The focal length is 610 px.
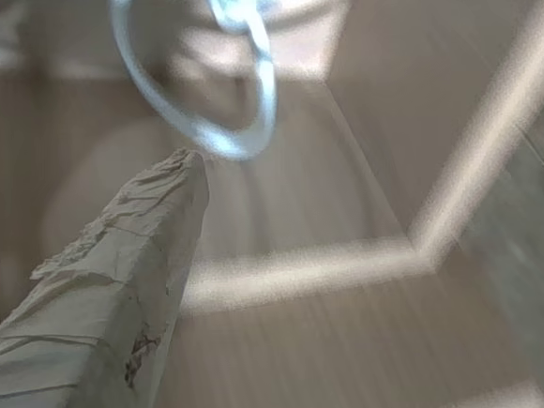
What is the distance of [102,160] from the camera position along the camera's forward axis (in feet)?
0.857

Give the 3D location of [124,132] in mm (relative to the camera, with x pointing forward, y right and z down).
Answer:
(272, -60, -30)

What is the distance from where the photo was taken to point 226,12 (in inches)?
9.68

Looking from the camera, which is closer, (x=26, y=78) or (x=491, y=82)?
(x=491, y=82)

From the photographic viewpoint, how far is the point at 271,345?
23.3 cm

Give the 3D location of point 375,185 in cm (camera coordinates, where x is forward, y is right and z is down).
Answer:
(27.9, 4.8, -0.9)

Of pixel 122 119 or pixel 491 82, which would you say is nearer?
pixel 491 82

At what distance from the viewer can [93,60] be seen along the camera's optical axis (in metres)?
0.281

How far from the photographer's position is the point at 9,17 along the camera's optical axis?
258 millimetres

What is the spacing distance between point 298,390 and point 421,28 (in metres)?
0.144

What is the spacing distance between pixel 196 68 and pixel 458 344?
0.174 metres

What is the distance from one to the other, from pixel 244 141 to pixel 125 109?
0.169 ft

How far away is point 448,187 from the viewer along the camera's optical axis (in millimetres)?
229

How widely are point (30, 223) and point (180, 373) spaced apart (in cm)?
7.7

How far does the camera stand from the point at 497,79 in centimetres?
19.2

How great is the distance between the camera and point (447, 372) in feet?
0.783

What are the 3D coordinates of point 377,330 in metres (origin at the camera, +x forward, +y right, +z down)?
(0.246, 0.043, 0.052)

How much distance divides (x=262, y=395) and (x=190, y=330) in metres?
0.036

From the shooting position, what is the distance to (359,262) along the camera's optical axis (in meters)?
0.256

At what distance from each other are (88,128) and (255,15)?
85 millimetres
